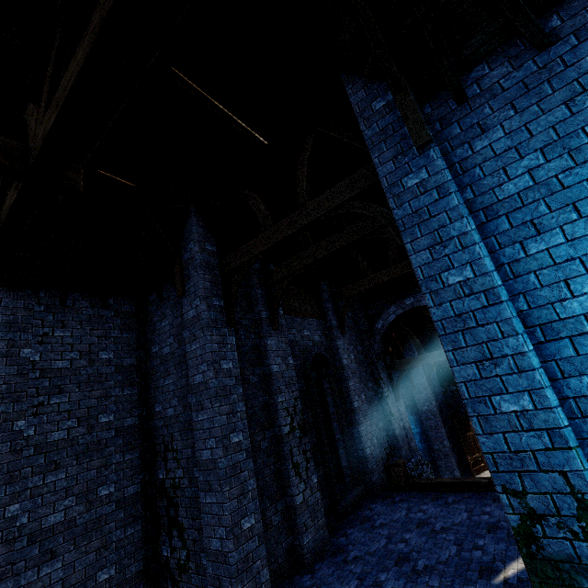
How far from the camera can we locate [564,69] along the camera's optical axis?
3.45 m

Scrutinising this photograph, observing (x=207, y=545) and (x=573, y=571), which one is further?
(x=207, y=545)

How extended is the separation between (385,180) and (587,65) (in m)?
2.40

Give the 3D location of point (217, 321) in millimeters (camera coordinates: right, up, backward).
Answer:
(-1762, -623, -6754)

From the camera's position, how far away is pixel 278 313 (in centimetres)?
868

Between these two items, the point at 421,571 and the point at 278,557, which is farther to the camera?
the point at 278,557

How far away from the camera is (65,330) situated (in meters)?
7.22

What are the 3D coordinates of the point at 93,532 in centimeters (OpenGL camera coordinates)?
(-430, -510, -629)

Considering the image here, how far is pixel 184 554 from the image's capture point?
6281 mm

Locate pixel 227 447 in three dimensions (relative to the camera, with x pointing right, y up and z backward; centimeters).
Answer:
(-131, -303, -579)

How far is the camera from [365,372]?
12375mm

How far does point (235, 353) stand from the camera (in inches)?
269

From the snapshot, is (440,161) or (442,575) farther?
(442,575)

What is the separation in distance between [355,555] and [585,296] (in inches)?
266

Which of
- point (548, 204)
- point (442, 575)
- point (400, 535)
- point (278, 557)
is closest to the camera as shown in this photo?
point (548, 204)

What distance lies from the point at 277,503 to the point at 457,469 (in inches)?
562

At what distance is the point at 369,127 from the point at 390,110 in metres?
0.35

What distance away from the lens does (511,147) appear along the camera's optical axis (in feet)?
12.0

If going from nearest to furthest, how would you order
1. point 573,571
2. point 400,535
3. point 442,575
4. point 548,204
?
point 573,571, point 548,204, point 442,575, point 400,535

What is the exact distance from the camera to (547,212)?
3367mm

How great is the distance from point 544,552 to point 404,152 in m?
4.76

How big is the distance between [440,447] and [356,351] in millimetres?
9121

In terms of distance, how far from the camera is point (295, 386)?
318 inches
